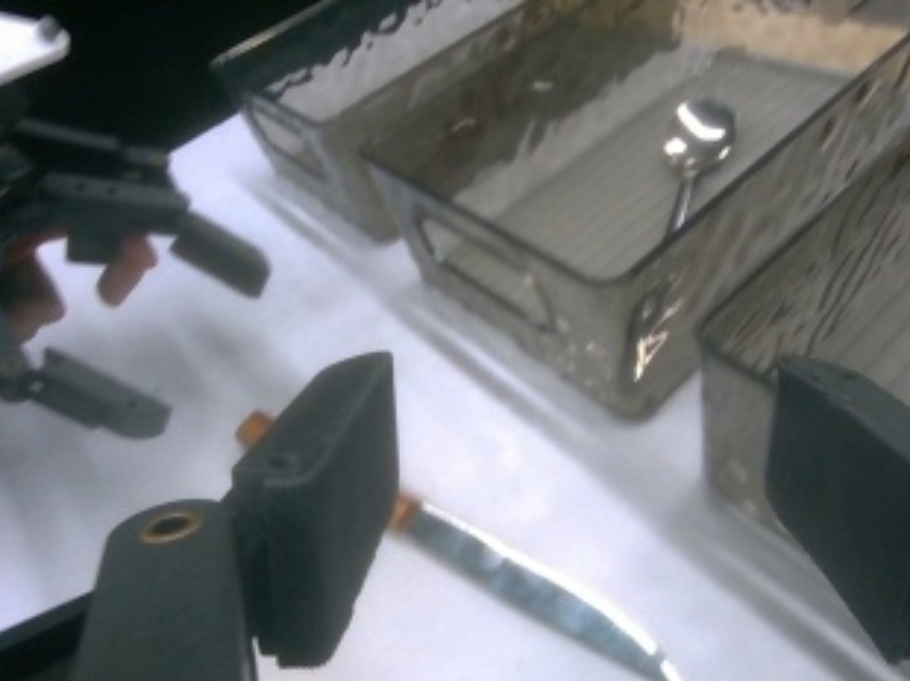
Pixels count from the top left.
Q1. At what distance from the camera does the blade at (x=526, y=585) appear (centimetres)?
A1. 21.2 centimetres

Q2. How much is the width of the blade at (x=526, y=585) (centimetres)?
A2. 1.6 centimetres

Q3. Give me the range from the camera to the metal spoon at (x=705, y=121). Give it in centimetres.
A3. 32.2 centimetres

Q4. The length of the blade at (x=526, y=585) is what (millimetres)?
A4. 102 millimetres

